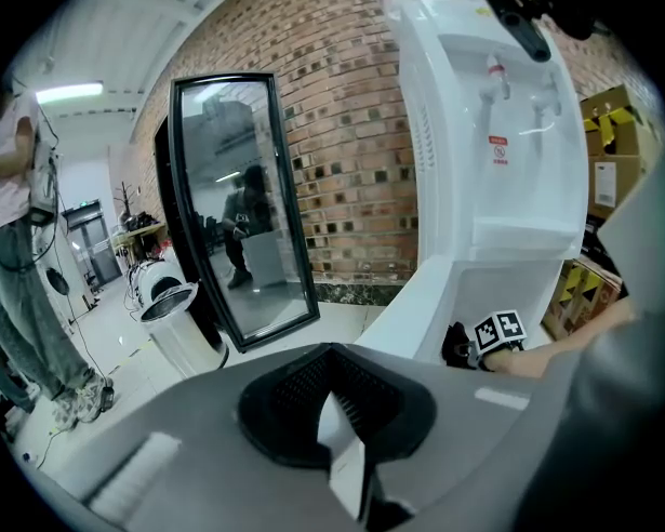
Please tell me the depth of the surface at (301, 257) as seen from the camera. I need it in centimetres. approx. 60.6 centimetres
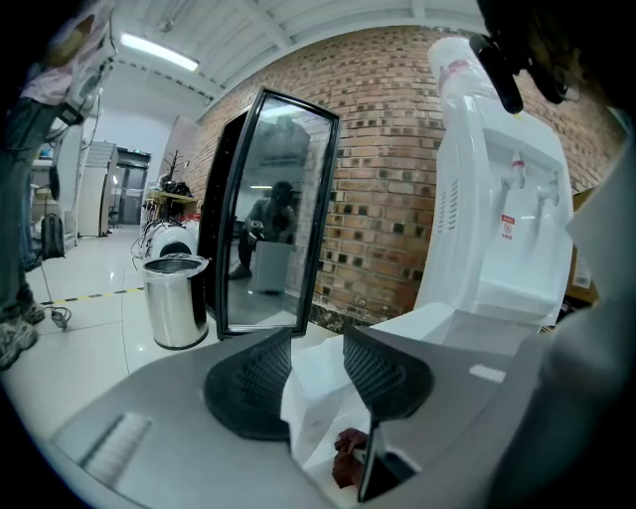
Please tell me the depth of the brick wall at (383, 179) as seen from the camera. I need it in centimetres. approx. 60.9 centimetres
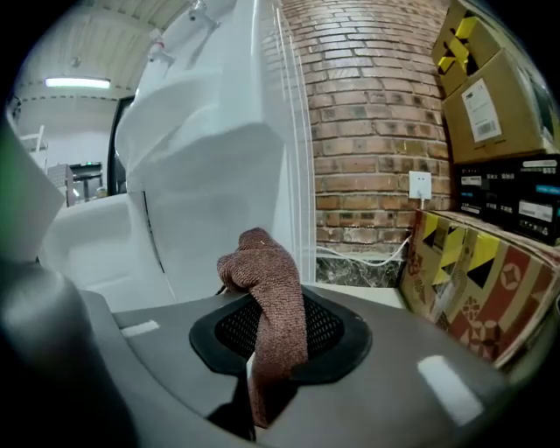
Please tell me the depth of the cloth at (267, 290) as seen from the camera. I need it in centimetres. approx. 6.6 centimetres
